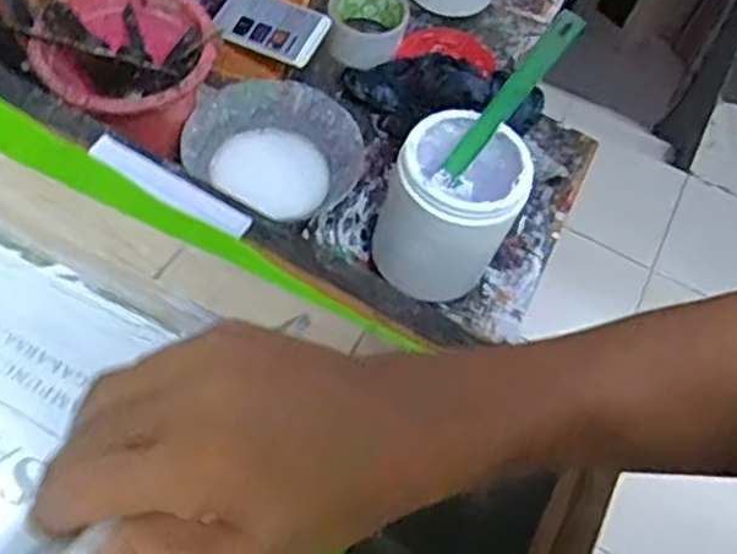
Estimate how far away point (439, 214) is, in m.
0.607
